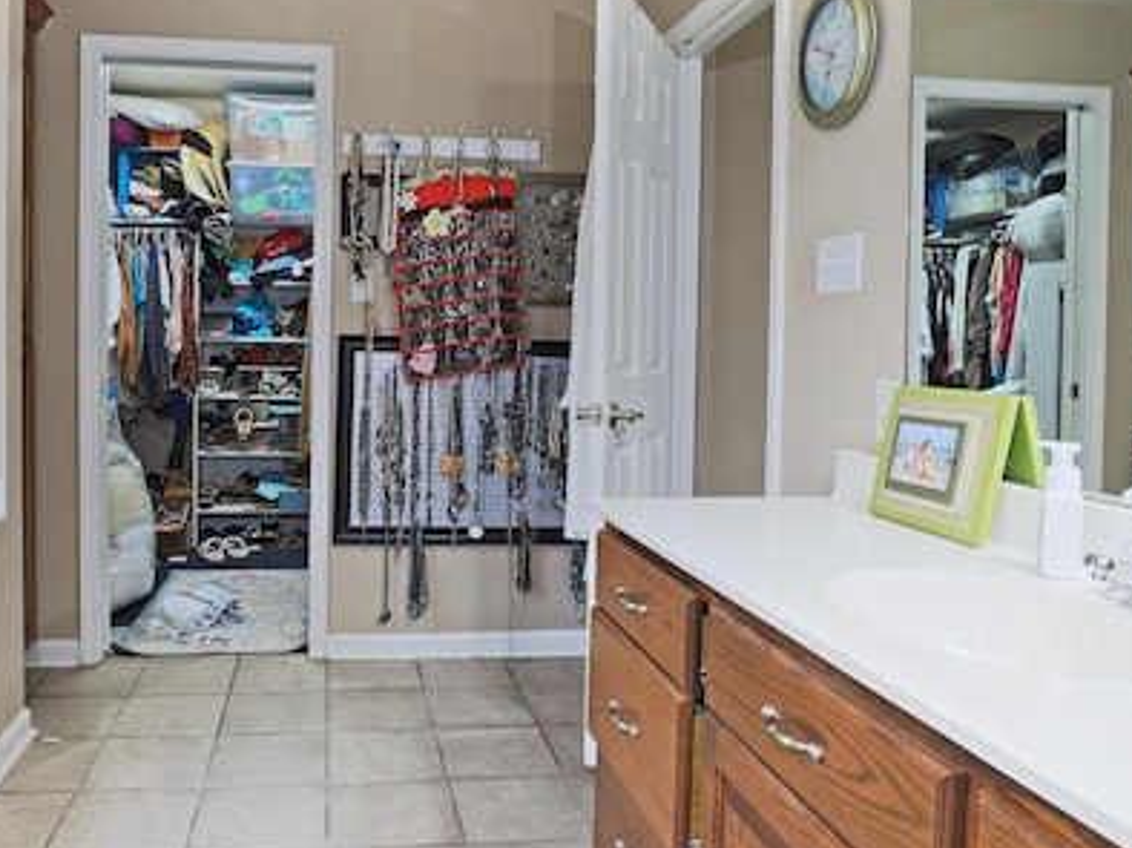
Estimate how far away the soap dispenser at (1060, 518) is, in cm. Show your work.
Endpoints: (1061, 441), (1060, 579)
Real size: about 19.5 cm
Size in the image = sqrt((1061 - 1060)^2 + (579 - 441)^2) = 138 px
Focal length: about 880 px
Distance from the camera = focal length * real size / size in the image = 880 * 19.5 / 138 = 124.3 cm
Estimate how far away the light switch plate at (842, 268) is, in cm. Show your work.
Endpoints: (839, 234), (839, 295)
Real size: about 13.6 cm
Size in the image = 295 - 234 = 61 px
Distance from the camera = focal length * real size / size in the image = 880 * 13.6 / 61 = 196.2 cm
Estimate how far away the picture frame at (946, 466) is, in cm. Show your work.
Endpoints: (968, 389), (928, 534)
Real size: about 25.8 cm
Size in the image = sqrt((968 - 928)^2 + (534 - 389)^2) = 150 px
Distance from the camera = focal length * real size / size in the image = 880 * 25.8 / 150 = 151.4 cm
